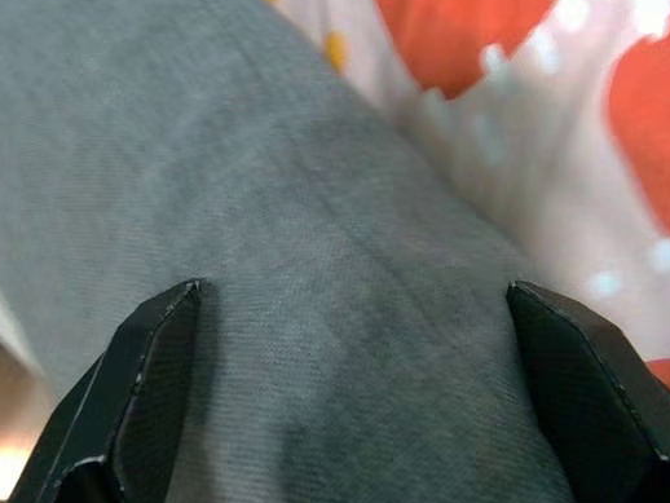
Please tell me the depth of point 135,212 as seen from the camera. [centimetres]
The camera is 13.1 cm from point 135,212.

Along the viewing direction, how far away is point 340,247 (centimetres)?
Approximately 11.0 cm.

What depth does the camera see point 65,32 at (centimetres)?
15.7 cm, roughly.

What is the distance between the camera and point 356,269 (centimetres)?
10.4 cm.

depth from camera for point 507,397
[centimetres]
Close to 9.4 cm.

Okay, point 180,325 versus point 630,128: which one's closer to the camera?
Point 180,325, by the look of it.

